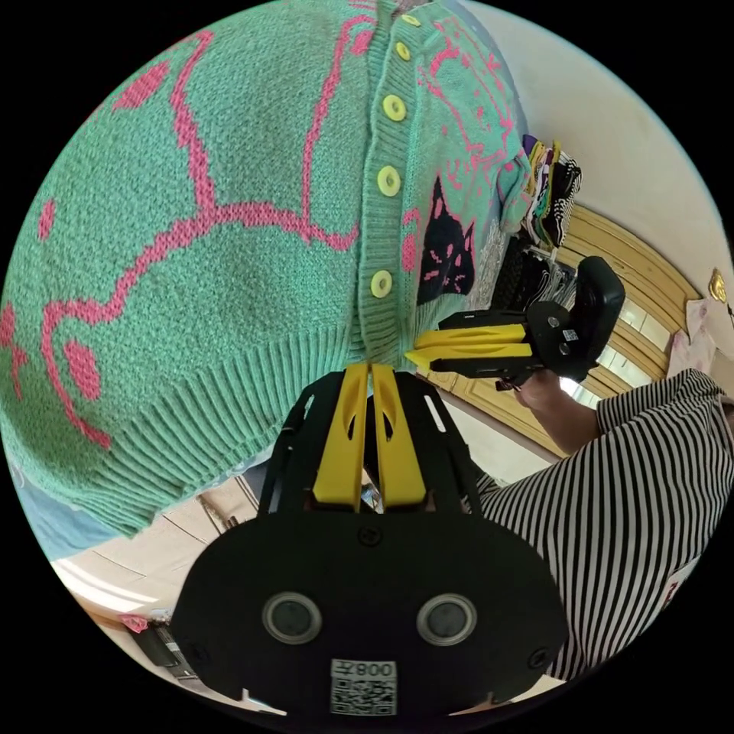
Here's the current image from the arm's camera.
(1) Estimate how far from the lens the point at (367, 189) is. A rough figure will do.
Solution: 11 centimeters.
